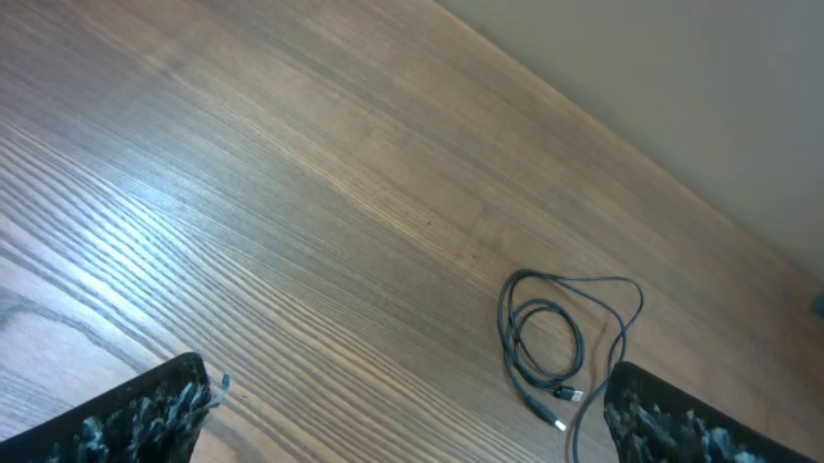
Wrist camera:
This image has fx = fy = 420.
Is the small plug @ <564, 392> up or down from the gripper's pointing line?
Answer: The gripper should go down.
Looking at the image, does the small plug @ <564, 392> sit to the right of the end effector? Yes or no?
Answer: Yes
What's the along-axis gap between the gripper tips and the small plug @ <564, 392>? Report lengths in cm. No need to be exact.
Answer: 26 cm from the fingertips.
